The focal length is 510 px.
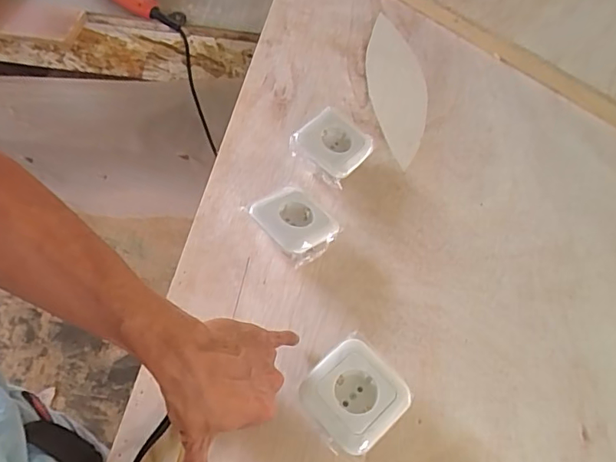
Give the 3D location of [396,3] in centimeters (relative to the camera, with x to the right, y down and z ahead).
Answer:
(14.3, -36.5, 82.1)

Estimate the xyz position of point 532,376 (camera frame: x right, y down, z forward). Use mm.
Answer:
(221, 144, 508)

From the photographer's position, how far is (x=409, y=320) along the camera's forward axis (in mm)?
537

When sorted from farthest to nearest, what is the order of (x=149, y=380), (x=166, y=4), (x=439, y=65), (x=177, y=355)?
(x=166, y=4)
(x=439, y=65)
(x=149, y=380)
(x=177, y=355)

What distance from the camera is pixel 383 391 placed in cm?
46.2

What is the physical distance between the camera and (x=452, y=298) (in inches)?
21.73

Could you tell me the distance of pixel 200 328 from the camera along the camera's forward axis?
40.2 cm

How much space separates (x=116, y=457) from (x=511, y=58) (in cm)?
70.4

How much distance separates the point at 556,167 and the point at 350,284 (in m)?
0.313

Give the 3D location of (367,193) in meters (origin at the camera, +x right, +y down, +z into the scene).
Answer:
(0.073, -0.045, 0.623)

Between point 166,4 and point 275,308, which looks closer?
point 275,308

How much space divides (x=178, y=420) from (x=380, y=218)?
323 millimetres

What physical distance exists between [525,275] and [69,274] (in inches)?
18.24

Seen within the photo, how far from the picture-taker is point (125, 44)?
36.42 inches

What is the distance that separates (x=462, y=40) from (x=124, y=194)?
38.94 inches

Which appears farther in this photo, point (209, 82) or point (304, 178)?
point (209, 82)

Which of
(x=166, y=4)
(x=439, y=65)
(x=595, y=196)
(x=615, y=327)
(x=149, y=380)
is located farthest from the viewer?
(x=166, y=4)

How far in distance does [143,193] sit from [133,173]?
0.081m

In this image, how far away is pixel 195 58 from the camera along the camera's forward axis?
0.937 m

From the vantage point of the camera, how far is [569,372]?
0.513 metres

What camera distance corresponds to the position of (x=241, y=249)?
0.577 m

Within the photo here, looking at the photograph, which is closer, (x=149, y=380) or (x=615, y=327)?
(x=149, y=380)

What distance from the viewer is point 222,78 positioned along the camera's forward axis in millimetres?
962
